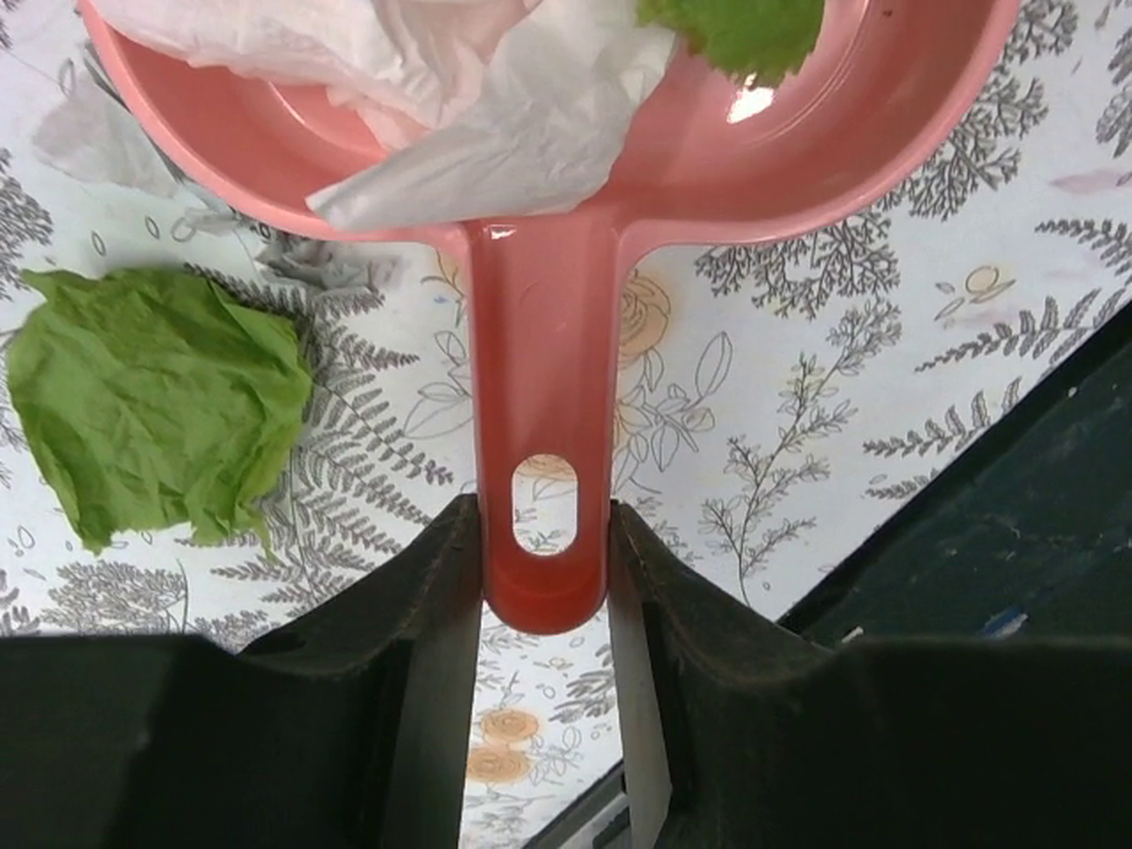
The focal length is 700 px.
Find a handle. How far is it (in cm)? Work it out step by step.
Position in the image: (543, 273)
Opposite edges: (476, 422), (612, 422)
Span in the image = 612 - 476 = 136 px
Real span ~ 2.5 cm
Depth = focal length * real span / span in the image = 700 * 2.5 / 136 = 12.9 cm
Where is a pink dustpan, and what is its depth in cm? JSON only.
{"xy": [726, 163], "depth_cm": 13.0}
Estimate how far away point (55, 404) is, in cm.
17.3
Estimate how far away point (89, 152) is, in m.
0.139
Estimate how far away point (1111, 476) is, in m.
0.215
